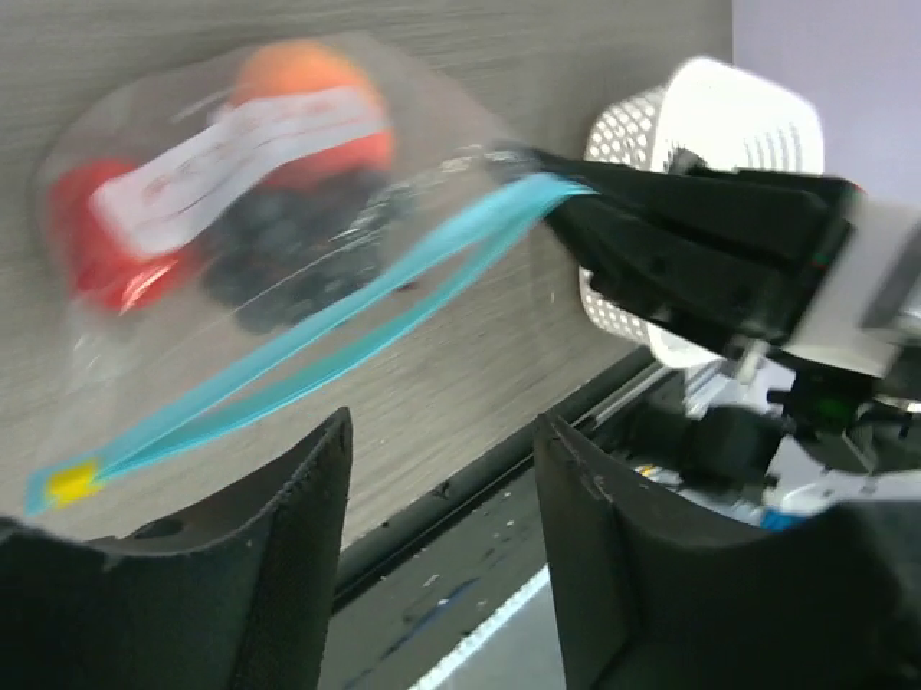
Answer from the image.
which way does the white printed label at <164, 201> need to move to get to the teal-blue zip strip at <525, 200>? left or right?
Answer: Right
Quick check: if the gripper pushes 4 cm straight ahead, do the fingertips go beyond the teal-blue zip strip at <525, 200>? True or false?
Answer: False
